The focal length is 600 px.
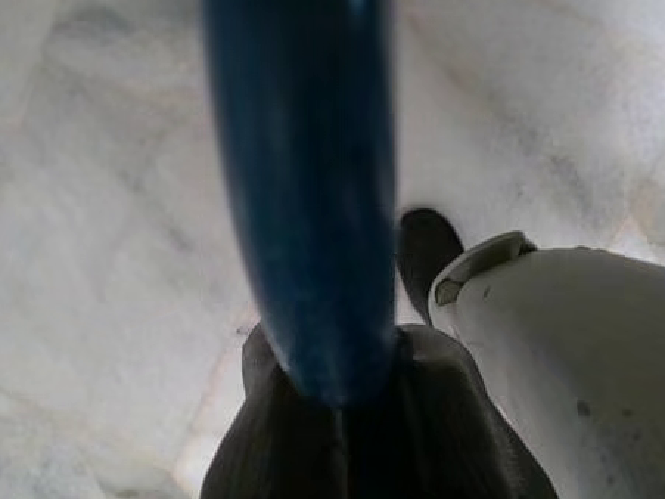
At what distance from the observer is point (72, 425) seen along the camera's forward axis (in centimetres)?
70.9

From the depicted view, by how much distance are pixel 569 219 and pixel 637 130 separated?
0.10 meters

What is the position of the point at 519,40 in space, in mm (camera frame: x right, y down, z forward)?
(183, -204, 607)

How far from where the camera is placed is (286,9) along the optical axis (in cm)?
6.7

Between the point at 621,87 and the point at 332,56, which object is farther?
the point at 621,87

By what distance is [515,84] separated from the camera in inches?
24.10

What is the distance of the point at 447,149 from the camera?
0.62 m

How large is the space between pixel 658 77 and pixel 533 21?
0.13m

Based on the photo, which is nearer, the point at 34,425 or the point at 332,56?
the point at 332,56

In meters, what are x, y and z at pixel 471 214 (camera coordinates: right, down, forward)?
(0.142, -0.035, 0.630)

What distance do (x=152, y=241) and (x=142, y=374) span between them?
16.0cm

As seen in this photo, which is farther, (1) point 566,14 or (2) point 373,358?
(1) point 566,14

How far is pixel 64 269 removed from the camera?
68.6cm

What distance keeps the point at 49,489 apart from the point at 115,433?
12.7cm

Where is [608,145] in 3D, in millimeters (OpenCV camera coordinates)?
(272, -102, 612)

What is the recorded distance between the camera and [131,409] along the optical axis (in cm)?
69.8

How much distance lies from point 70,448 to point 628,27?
0.77 meters

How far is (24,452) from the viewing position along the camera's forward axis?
2.365 ft

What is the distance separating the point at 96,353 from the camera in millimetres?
694

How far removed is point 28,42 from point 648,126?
657 millimetres

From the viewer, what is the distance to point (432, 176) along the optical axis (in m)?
0.63
